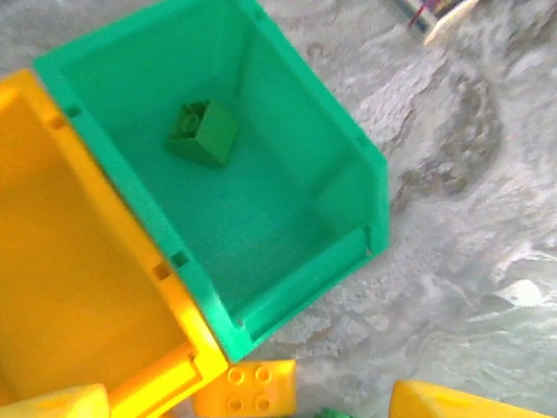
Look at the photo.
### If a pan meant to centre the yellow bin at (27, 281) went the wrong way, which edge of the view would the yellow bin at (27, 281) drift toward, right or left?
left

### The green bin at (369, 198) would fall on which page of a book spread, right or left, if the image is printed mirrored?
left

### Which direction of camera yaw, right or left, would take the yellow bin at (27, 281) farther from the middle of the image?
right

